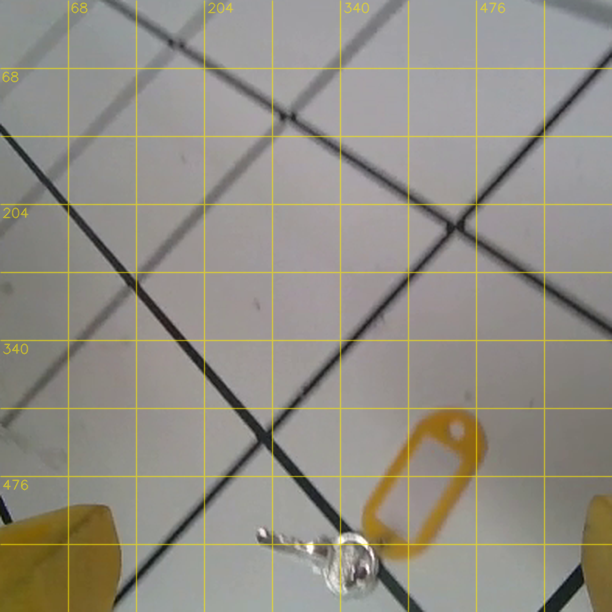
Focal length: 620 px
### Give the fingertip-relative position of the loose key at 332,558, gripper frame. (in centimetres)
It needs 0.3 centimeters left, 8.2 centimeters down and 6.7 centimeters forward.

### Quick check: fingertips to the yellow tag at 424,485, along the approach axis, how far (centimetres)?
Close to 7.6 centimeters.

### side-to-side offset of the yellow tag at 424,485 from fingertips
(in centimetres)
2.5 centimeters right or so.

